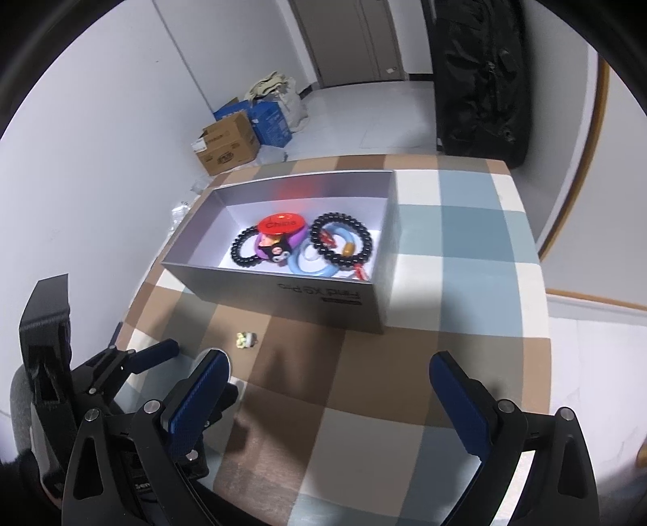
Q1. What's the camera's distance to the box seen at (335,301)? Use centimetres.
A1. ~13.8 centimetres

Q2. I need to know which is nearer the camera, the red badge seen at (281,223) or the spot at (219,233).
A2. the red badge seen at (281,223)

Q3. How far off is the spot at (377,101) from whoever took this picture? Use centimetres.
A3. ~143.0 centimetres

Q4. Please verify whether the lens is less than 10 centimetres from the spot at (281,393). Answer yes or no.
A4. no

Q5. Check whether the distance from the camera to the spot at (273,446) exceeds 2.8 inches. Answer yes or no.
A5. yes

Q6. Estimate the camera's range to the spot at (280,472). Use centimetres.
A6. ~12.5 centimetres

